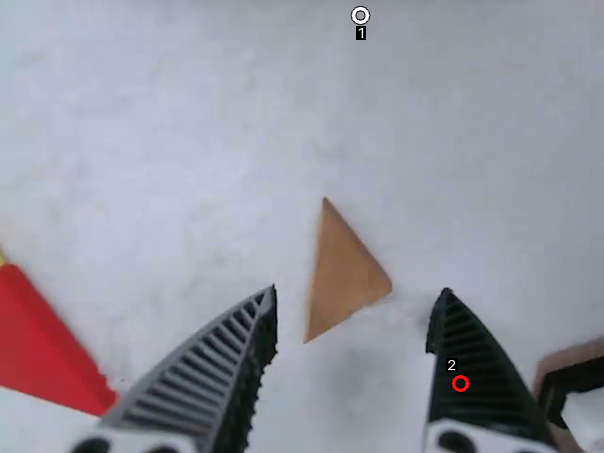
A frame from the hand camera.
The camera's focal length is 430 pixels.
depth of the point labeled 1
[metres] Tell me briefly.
Close to 0.110 m.
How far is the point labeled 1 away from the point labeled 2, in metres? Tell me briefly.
approx 0.091 m
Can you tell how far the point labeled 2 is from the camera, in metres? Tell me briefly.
The point labeled 2 sits about 0.089 m away.
